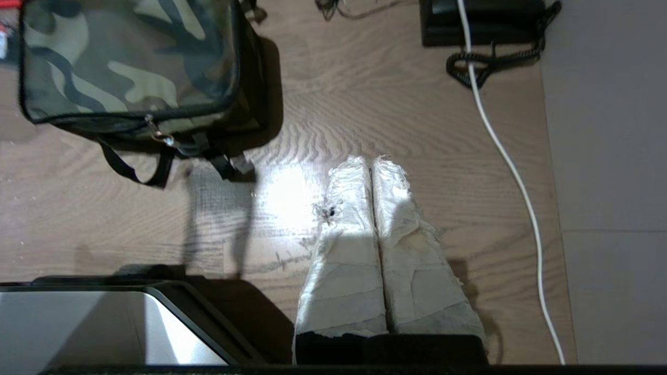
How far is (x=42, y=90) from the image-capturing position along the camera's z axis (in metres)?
0.491

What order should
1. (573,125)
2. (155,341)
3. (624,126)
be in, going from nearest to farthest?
(155,341)
(624,126)
(573,125)

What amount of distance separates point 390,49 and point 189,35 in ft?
1.176

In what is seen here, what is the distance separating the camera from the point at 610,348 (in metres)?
0.506

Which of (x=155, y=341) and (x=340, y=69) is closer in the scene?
(x=155, y=341)

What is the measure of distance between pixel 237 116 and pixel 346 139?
0.207 metres

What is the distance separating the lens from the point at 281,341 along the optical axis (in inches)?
24.33

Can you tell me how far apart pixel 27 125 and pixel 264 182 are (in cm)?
49.0

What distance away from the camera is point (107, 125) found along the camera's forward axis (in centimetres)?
50.1

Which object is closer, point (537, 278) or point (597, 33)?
point (597, 33)

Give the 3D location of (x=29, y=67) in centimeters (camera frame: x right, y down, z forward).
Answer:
(-42.9, -16.9, 49.4)

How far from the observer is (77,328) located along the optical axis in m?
0.378

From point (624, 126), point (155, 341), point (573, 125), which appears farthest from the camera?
point (573, 125)

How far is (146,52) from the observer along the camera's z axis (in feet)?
1.639

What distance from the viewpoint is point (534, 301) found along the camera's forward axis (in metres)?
0.605

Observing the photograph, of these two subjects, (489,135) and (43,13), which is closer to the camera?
(43,13)

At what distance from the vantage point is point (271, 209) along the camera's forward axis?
0.642 meters

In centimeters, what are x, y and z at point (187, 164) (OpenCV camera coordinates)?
(-27.7, -4.4, 65.9)

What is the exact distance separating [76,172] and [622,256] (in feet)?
3.034

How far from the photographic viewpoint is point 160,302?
37.4 centimetres

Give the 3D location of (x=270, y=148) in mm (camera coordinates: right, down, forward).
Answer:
(-118, -73, 654)

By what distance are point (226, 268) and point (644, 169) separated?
25.27 inches

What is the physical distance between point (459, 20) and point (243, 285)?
23.86 inches
